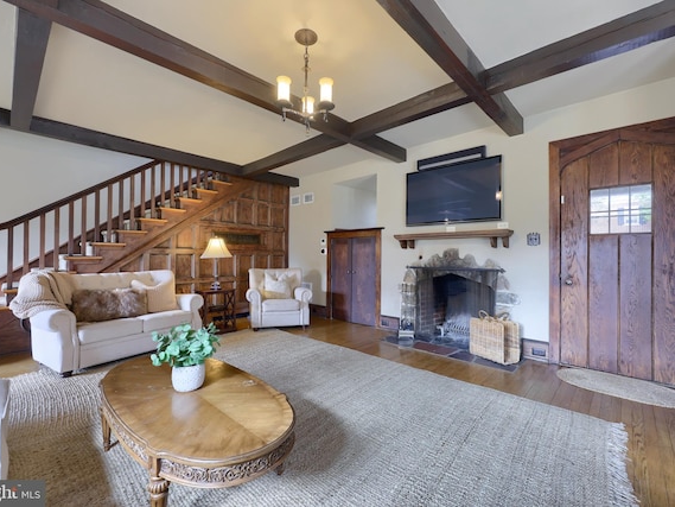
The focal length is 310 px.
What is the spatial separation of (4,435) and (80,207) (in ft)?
16.2

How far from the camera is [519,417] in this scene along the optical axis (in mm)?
2225

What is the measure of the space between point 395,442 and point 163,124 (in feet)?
14.1

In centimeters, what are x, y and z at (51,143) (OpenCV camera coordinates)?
(-434, -167, 481)

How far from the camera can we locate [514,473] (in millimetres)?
1649

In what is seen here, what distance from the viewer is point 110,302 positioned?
347 centimetres

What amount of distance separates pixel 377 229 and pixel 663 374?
12.0 ft

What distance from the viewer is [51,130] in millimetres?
3829

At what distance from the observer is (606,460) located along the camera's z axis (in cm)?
175

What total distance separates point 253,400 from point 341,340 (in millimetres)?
2729

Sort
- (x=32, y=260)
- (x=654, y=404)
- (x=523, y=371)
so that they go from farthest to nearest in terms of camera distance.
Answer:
1. (x=32, y=260)
2. (x=523, y=371)
3. (x=654, y=404)

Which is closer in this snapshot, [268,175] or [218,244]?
[218,244]

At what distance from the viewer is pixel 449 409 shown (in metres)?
2.34

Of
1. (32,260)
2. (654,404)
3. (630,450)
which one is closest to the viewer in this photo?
(630,450)

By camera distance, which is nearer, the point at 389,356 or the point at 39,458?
the point at 39,458

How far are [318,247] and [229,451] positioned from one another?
5.07 meters

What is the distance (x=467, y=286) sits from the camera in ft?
14.5

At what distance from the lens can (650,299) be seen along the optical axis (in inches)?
116

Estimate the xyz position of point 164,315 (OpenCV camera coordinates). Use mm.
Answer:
(-2038, 727, 3709)

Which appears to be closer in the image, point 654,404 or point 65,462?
point 65,462

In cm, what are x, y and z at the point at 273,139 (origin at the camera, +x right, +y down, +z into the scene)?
(-91, -162, 444)

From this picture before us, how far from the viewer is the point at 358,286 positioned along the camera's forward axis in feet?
18.1

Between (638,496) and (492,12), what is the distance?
115 inches
